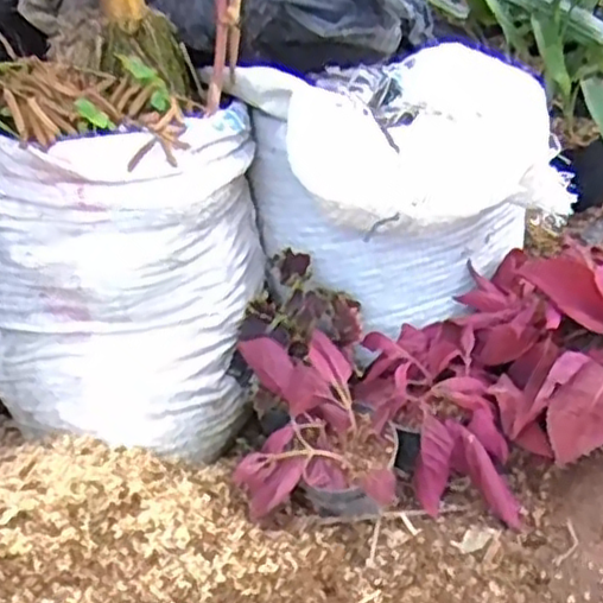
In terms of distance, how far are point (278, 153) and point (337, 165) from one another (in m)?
0.086

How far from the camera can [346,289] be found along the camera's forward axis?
968 mm

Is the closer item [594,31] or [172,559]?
[172,559]

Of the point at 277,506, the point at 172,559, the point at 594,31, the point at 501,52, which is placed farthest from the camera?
the point at 501,52

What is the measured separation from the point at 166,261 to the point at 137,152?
0.383 ft

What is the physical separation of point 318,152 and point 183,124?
146 millimetres

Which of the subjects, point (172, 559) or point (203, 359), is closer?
point (172, 559)

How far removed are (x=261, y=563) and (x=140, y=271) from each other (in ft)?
1.031

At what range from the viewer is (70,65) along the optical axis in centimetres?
78.1

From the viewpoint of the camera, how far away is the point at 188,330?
892 millimetres

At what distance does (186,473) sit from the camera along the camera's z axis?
2.950ft

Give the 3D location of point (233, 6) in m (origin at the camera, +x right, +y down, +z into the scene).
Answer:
(-0.064, -0.284, 0.814)

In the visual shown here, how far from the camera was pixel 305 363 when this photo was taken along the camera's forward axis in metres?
0.839

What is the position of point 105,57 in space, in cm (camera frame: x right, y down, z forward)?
(-18.0, -22.4, 78.7)

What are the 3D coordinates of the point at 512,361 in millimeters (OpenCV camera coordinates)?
(236, 67, 894)

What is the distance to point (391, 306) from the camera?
958 mm

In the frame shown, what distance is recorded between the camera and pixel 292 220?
0.939 m

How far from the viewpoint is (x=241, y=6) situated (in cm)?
82.7

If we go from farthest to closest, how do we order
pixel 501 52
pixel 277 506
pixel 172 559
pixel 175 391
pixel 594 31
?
pixel 501 52 → pixel 594 31 → pixel 175 391 → pixel 277 506 → pixel 172 559

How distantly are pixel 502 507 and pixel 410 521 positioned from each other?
10.3 cm

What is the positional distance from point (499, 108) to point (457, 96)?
4.8cm

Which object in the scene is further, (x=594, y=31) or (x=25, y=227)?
(x=594, y=31)

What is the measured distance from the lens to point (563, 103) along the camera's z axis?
1213mm
